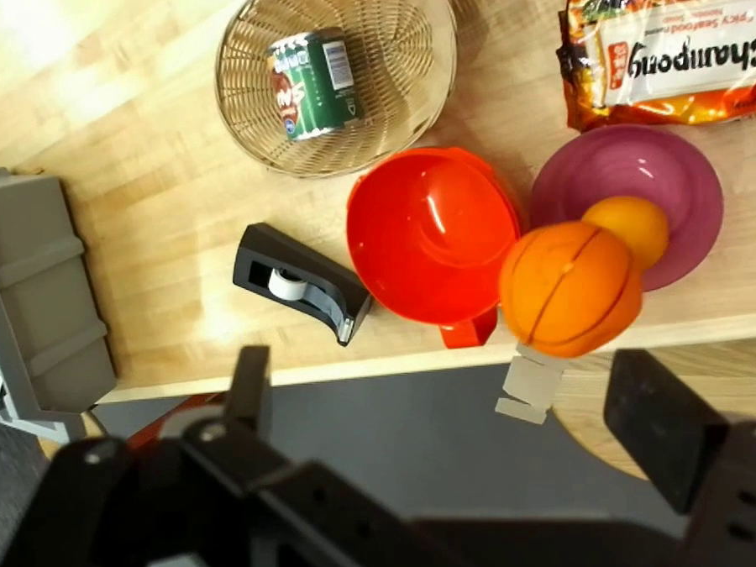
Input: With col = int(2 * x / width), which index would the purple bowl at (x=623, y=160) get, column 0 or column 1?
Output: Column 1.
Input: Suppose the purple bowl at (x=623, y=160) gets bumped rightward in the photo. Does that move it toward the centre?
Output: No.
